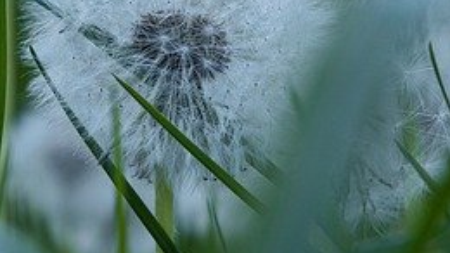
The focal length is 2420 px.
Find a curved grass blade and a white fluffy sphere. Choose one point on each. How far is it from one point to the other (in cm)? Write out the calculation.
Curved grass blade: pixel (132, 196), depth ≈ 33.5 cm
White fluffy sphere: pixel (175, 35), depth ≈ 37.4 cm
Gap across the image ≈ 2.3 cm
Depth gap = 37.4 − 33.5 = 3.9 cm
Straight-line distance = √(gap across the image² + depth gap²) = √(2.3² + 3.9²) = 4.5 cm
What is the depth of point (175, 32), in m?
0.37
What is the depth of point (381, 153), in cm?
35.7
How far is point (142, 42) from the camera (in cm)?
37.5
